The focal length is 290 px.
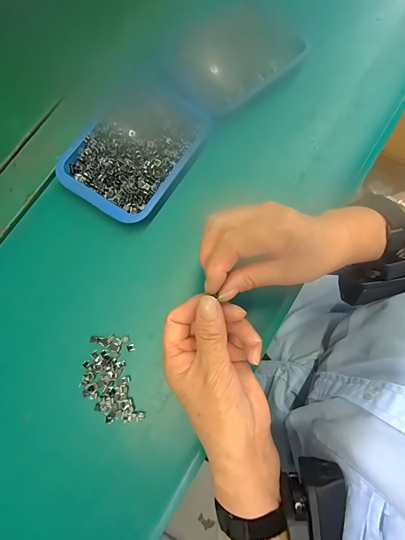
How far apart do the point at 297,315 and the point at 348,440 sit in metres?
0.24

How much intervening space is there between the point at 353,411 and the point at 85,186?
1.050 ft

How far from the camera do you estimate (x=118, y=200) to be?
30.4 centimetres

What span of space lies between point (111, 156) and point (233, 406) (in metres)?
0.27

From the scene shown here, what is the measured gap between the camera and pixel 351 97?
35.7 cm

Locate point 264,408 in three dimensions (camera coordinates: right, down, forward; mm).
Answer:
(48, 106, 221)

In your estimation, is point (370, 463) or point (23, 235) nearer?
point (370, 463)

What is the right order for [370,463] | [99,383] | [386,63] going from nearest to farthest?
[370,463]
[99,383]
[386,63]

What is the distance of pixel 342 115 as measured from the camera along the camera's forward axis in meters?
0.35

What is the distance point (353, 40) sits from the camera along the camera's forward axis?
0.37 metres

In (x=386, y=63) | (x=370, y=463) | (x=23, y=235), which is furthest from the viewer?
(x=386, y=63)

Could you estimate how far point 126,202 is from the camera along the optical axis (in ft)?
1.00

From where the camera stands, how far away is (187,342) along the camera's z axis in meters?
0.23

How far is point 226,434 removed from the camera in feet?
0.63

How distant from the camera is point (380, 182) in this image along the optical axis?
101.3 cm

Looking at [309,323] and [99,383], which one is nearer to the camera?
[99,383]

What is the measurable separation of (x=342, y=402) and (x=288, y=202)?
0.21 metres

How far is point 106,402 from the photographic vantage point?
0.28 m

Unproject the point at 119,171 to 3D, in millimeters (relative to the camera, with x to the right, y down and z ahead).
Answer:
(-87, -103, 302)

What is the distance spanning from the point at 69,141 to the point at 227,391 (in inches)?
13.04

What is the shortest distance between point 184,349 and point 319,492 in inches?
5.18

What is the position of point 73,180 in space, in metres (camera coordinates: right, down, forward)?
(-0.138, -0.096, 0.309)

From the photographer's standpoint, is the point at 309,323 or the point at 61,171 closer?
the point at 61,171
